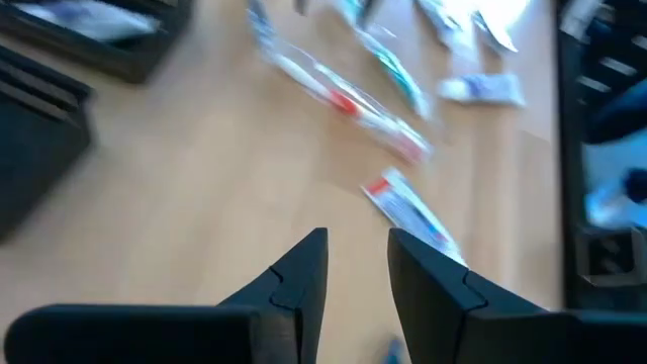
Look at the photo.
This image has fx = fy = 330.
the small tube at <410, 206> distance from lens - 10 in
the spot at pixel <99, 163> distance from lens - 9 in
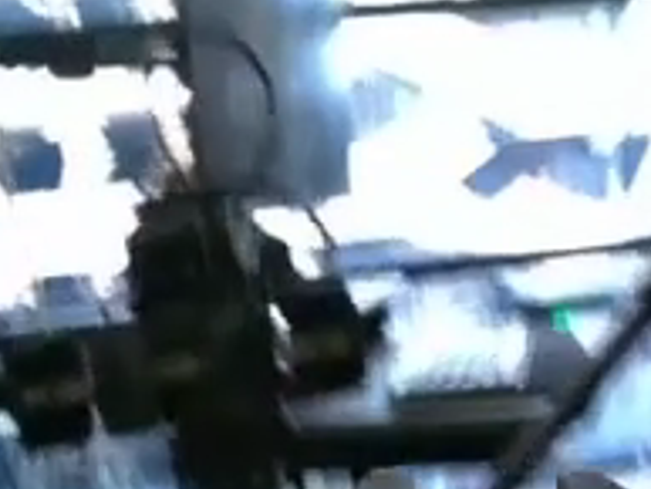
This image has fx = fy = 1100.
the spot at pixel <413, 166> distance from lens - 124 in
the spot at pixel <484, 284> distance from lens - 123 in
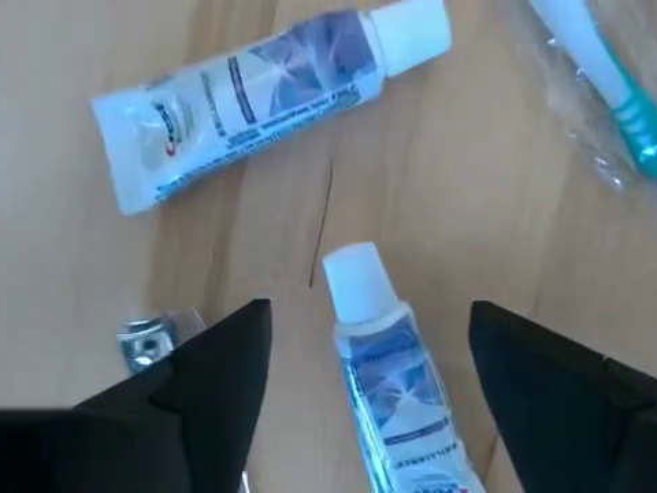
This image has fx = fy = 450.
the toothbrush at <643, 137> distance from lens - 5 in
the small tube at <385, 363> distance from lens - 5 in
